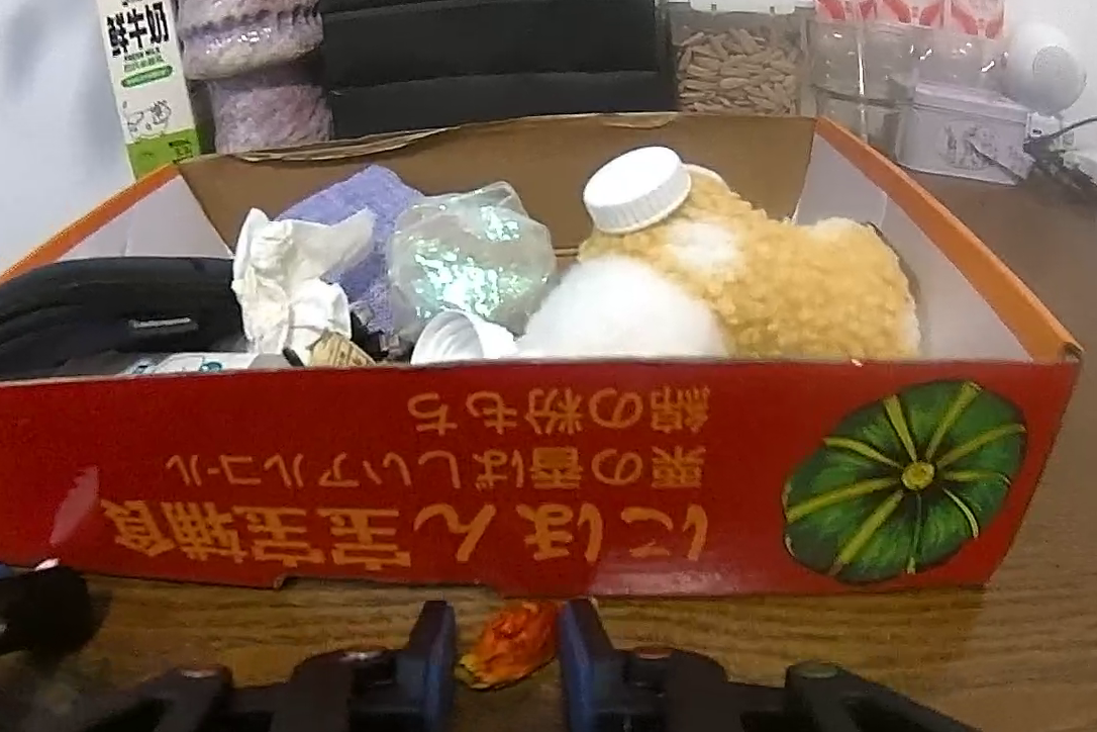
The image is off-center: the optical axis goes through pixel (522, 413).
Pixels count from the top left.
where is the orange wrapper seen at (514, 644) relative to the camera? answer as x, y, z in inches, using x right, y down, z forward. (0.1, 1.8, 6.7)
